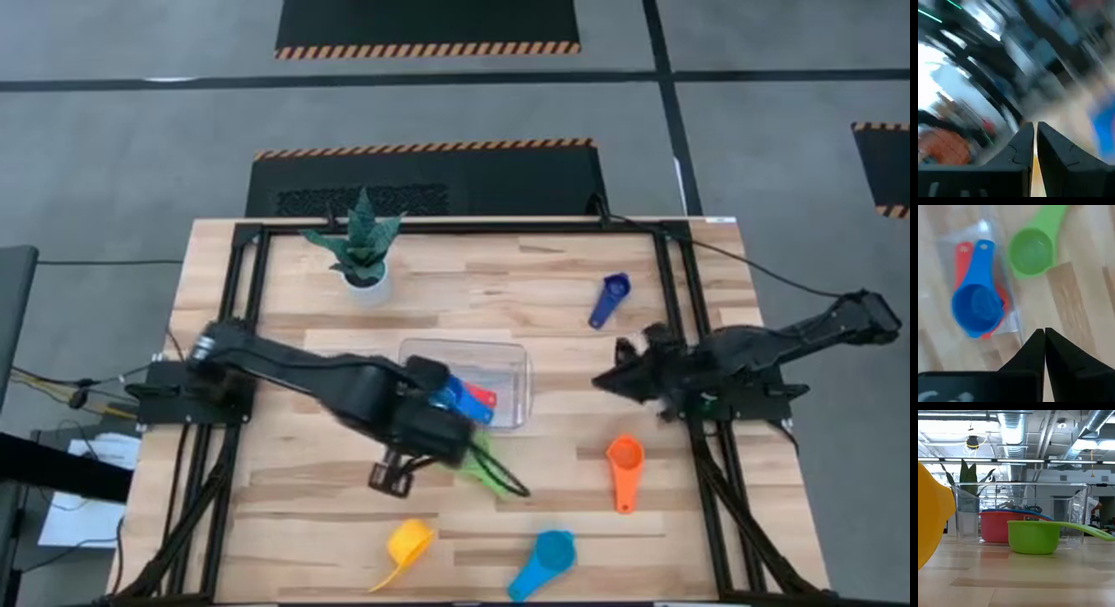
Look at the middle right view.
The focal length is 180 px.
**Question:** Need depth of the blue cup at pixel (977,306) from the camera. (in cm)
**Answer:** 29.9cm

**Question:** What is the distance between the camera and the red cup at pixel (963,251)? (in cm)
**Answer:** 27.9cm

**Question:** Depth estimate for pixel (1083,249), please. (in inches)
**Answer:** 11.3in

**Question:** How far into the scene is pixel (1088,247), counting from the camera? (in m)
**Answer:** 0.286m

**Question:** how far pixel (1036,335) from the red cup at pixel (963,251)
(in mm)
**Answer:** 230mm

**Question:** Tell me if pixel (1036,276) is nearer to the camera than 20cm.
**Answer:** no

